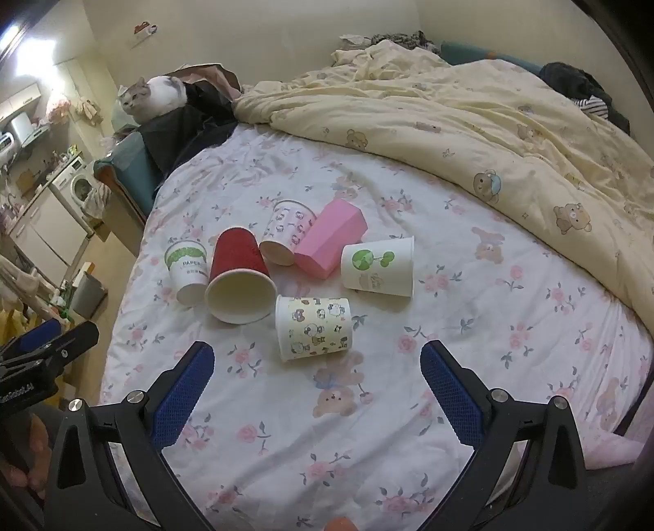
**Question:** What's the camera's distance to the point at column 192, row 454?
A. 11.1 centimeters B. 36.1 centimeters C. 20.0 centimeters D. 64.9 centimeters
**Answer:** C.

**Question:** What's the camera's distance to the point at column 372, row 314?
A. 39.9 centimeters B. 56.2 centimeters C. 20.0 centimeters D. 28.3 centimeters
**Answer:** D.

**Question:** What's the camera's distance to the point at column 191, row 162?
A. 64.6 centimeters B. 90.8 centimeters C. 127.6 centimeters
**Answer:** A.

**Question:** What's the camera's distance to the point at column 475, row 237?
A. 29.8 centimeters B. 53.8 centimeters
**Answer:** A.

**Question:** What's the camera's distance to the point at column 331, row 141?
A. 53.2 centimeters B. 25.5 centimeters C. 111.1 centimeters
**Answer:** A.

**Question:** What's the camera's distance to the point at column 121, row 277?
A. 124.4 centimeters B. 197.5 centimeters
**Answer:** A.

